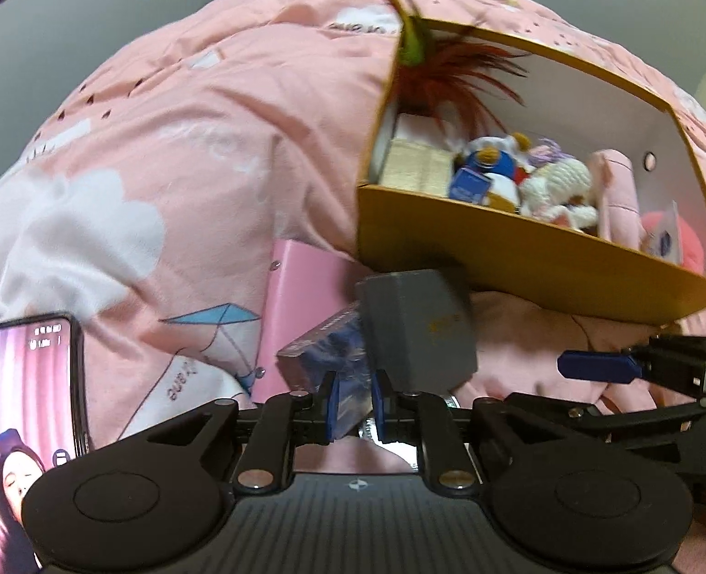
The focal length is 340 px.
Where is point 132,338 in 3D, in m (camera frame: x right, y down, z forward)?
(-0.096, 0.022, 0.125)

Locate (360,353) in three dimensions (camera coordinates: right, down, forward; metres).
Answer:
(0.004, 0.038, 0.194)

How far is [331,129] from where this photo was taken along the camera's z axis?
24.1 cm

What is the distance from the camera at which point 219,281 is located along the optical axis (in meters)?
0.166

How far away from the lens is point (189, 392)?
0.132 meters

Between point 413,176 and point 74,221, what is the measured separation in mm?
192

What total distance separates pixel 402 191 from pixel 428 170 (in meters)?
0.048

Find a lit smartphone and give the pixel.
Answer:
(32, 395)

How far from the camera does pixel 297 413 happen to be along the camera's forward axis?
10.1cm

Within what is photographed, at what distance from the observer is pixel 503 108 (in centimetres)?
30.2

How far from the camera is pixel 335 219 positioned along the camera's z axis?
0.791 feet

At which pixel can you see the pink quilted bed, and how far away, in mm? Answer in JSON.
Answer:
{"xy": [181, 143], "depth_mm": 161}

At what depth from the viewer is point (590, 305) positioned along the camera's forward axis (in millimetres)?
227

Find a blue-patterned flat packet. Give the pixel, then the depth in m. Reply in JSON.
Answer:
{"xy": [326, 354], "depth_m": 0.179}

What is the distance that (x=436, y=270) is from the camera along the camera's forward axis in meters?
0.201

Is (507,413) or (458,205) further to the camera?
(458,205)

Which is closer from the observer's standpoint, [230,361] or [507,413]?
[507,413]

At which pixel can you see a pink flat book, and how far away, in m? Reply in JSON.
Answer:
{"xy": [301, 285], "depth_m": 0.214}

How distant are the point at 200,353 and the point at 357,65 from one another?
297 millimetres

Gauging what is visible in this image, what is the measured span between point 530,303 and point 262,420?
0.762 ft

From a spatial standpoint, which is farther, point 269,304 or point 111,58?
point 111,58
